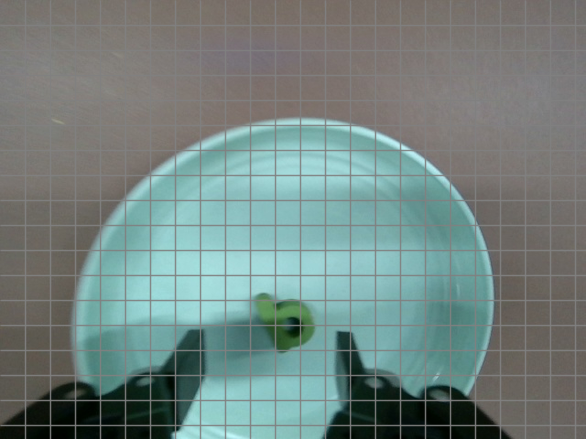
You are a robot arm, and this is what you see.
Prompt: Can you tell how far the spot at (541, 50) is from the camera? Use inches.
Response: Roughly 7.5 inches

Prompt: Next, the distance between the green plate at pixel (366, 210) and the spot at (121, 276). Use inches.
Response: Roughly 4.8 inches

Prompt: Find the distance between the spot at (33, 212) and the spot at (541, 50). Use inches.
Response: Roughly 10.7 inches

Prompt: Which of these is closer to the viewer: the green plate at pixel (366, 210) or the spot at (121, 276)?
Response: The spot at (121, 276)

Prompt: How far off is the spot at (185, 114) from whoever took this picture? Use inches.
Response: Roughly 6.6 inches

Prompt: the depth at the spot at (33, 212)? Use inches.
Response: Roughly 6.5 inches

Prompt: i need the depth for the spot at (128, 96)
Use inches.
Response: Roughly 6.4 inches

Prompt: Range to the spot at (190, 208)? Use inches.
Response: Roughly 6.5 inches

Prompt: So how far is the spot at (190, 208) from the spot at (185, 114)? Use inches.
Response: Roughly 1.8 inches

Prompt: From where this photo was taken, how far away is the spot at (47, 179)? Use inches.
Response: Roughly 6.5 inches

